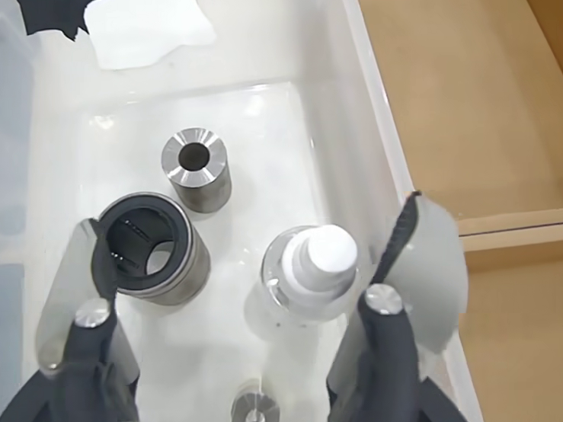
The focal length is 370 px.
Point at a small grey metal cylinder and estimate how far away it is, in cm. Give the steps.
Pixel: (193, 156)
Endpoints: (179, 132), (222, 206)
Size in pixels = sqrt((222 - 179)^2 + (206 - 132)^2) = 86 px
True size: about 5.4 cm
Distance from the camera = focal length * true size / size in pixels = 370 * 5.4 / 86 = 23.2 cm
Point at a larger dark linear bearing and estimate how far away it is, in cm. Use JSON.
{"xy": [180, 270], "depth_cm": 16.9}
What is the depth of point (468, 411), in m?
0.123
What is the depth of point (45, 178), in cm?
25.9
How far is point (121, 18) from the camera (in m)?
0.209
